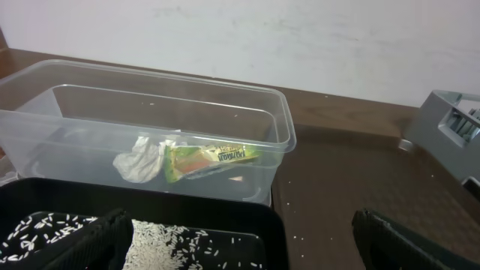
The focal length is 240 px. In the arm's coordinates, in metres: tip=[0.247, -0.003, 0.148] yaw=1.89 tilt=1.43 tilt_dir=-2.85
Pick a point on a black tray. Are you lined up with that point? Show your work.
Black tray: pixel (32, 195)
Spot straight below the gripper: below the image
Offset right in the image ≈ -0.190 m
Offset up in the image ≈ 0.105 m
Image right, in the arm's axes = (cos(yaw), sin(yaw)) = (cos(1.89), sin(1.89)) = (-0.314, 0.949)
Image up, in the arm's axes = (-sin(yaw), cos(yaw)) = (-0.949, -0.314)
Move = offset right × image right + offset up × image up = -0.190 × (-0.314, 0.949) + 0.105 × (-0.949, -0.314) = (-0.040, -0.213) m
New position = tip + move = (0.247, -0.003) + (-0.040, -0.213) = (0.207, -0.216) m
Length of the move = √((-0.040)² + (-0.213)²) = 0.217 m
Lined up (within 0.02 m)? 0.217 ≥ 0.02, so no
